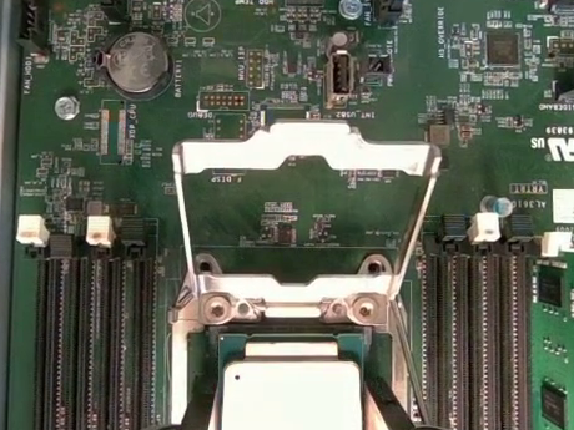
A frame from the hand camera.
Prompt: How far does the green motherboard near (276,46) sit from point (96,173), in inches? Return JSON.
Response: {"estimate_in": 2.9}

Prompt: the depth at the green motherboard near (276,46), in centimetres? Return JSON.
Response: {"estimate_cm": 16.3}

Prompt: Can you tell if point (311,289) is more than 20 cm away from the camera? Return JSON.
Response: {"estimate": false}

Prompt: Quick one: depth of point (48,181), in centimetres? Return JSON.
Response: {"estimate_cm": 15.8}

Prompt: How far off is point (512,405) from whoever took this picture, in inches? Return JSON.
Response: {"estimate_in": 6.4}

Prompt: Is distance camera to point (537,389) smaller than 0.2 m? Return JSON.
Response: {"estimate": true}

